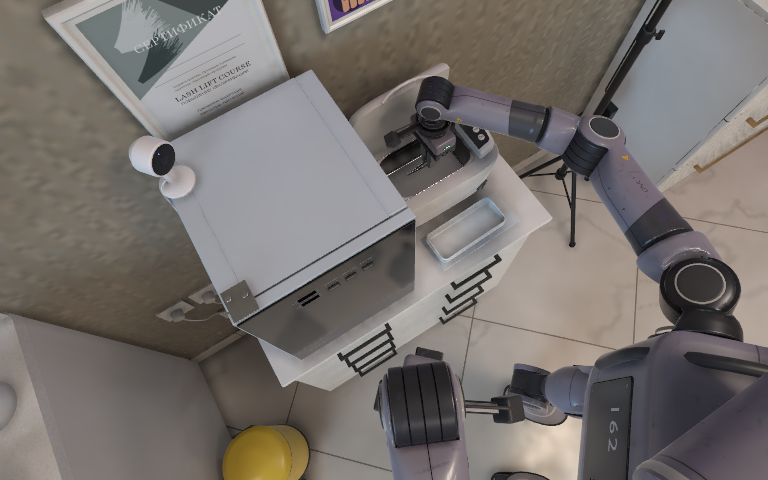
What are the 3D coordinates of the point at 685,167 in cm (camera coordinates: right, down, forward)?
(105.7, -25.4, 164.0)

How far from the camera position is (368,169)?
2.444 feet

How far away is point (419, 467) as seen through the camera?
0.364 metres

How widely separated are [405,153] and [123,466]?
0.958 meters

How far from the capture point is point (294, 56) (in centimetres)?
83.0

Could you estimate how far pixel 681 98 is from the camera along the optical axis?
141.7 centimetres

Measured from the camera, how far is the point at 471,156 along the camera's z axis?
3.516 feet

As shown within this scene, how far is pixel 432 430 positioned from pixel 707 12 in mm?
1380

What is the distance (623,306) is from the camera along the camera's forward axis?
5.939ft

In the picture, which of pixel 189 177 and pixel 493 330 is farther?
pixel 493 330

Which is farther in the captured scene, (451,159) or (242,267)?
(451,159)

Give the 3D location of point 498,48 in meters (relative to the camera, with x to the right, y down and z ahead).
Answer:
(0.286, -0.479, 1.171)

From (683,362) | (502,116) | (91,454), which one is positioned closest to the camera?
(683,362)

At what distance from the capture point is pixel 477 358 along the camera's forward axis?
69.78 inches

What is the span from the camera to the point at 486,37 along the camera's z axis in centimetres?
110.3

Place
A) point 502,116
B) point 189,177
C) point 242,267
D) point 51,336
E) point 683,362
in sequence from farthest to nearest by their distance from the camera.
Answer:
point 51,336, point 502,116, point 189,177, point 242,267, point 683,362

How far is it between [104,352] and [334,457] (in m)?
0.863

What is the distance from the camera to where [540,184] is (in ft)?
6.605

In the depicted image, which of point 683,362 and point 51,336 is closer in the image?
point 683,362

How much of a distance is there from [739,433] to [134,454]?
1.196 meters

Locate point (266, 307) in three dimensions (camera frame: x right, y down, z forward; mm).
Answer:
(-170, 98, 679)

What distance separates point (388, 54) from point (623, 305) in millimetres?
1402

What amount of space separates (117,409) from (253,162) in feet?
2.615
